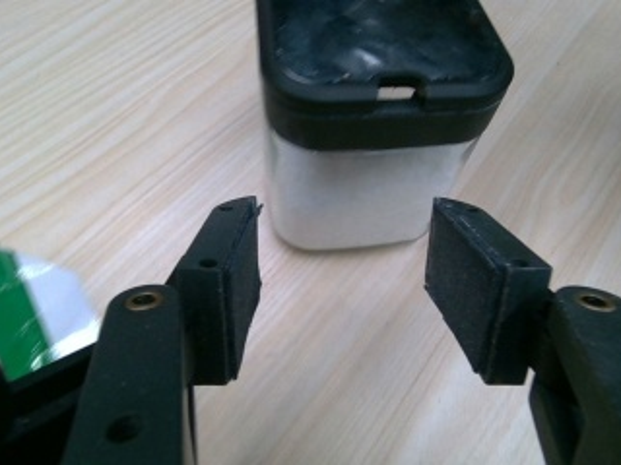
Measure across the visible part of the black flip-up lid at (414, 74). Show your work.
True size ~ 7.3 cm
Edges: (262, 74), (511, 74)
Apparent size = 511 - 262 = 249 px
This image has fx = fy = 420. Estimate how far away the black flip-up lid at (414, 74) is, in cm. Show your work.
Distance from the camera = focal length * true size / apparent size = 420 * 7.3 / 249 = 12.3 cm
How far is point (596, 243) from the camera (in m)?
0.197
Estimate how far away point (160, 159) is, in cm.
20.9
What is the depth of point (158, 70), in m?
0.244
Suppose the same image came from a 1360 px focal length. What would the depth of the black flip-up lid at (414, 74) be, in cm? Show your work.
Distance from the camera = focal length * true size / apparent size = 1360 * 7.3 / 249 = 39.9 cm
